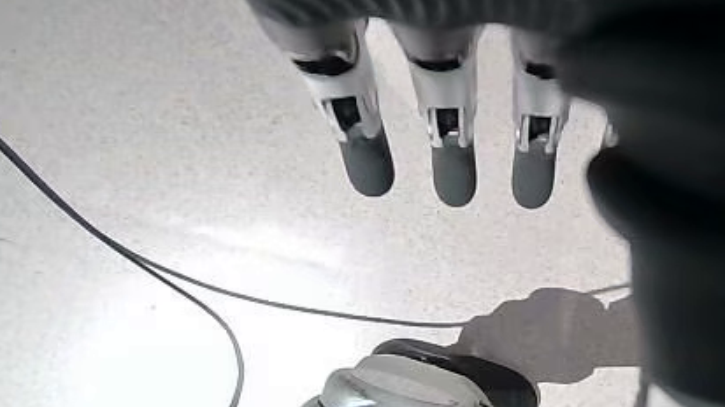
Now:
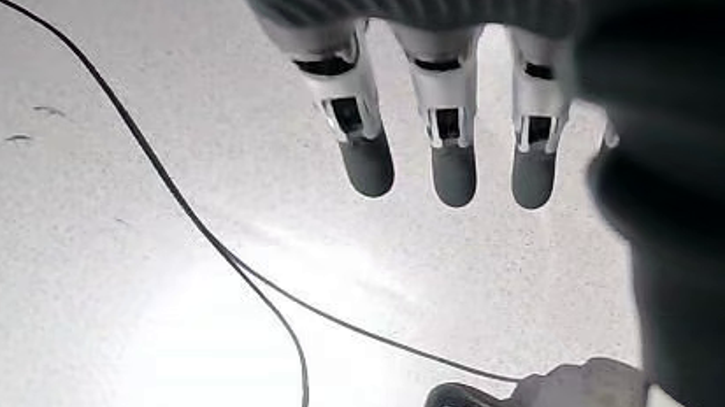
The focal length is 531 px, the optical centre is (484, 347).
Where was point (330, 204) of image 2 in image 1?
[225, 180]
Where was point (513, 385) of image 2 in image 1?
[458, 329]
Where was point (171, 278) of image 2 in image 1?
[70, 289]
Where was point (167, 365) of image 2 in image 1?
[89, 381]
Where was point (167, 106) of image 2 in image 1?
[24, 106]
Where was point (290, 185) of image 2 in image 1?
[177, 167]
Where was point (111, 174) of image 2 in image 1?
out of view
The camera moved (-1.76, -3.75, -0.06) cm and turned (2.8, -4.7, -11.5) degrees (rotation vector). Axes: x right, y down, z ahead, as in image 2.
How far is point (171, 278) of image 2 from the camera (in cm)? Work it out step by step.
In image 1: (70, 289)
Lens distortion: small
Without the rotation = (70, 289) rotated by (-2.8, 4.7, 11.5) degrees = (154, 246)
Shift in y = 246 − 278 = -32 px
Pixels from centre = 246 − 347 = -101 px
Depth = (focal length × move down − pixels from centre × move ahead) ÷ shift = (531 × (-3.75) − (-101) × (-0.06)) ÷ (-32) = (-1991.25 − 6.06) ÷ (-32) = -1997.31 ÷ (-32) = 62.4 cm
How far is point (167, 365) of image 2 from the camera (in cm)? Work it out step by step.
In image 1: (89, 381)
Lens distortion: small
Without the rotation = (89, 381) rotated by (-2.8, 4.7, 11.5) degrees = (151, 333)
Shift in y = 333 − 365 = -32 px
Pixels from centre = 333 − 347 = -14 px
Depth = (focal length × move down − pixels from centre × move ahead) ÷ shift = (531 × (-3.75) − (-14) × (-0.06)) ÷ (-32) = (-1991.25 − 0.84) ÷ (-32) = -1992.09 ÷ (-32) = 62.3 cm
